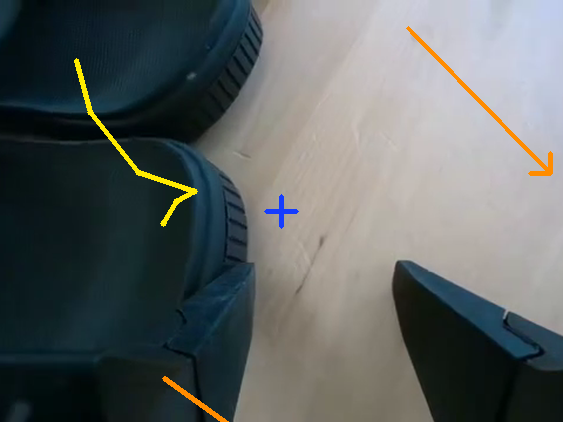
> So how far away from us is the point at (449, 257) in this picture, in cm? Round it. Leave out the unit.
10
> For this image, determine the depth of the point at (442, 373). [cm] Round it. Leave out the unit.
8
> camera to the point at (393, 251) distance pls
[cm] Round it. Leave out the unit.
10
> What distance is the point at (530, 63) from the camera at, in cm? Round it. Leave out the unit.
11
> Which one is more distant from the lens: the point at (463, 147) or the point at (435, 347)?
point at (463, 147)
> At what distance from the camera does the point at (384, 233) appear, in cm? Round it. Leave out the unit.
10
